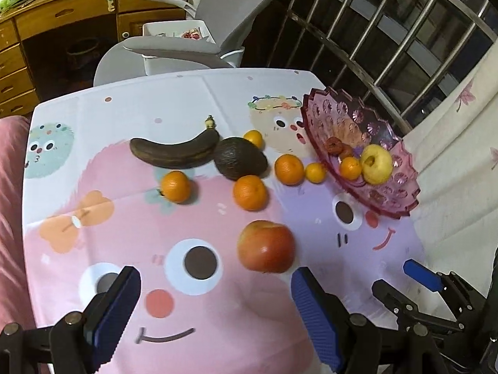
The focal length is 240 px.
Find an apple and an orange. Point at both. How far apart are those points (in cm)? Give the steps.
Apple: pixel (267, 247), depth ~ 24.1 cm
Orange: pixel (249, 191), depth ~ 29.5 cm
Gap in the image plane ~ 6.2 cm
Depth gap = 29.5 - 24.1 = 5.4 cm
Straight-line distance = sqrt(gap in the image plane**2 + depth gap**2) = sqrt(6.2**2 + 5.4**2) = 8.2 cm
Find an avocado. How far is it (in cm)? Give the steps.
Pixel: (239, 158)
Edges: (236, 137), (243, 175)
Span in pixels = sqrt((243 - 236)**2 + (175 - 137)**2) = 39 px
Physical span ~ 5.2 cm
Depth = focal length * physical span / span in pixels = 240 * 5.2 / 39 = 32.0 cm
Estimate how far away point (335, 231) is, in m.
0.335
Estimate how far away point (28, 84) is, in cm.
84.7
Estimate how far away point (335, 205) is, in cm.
35.4
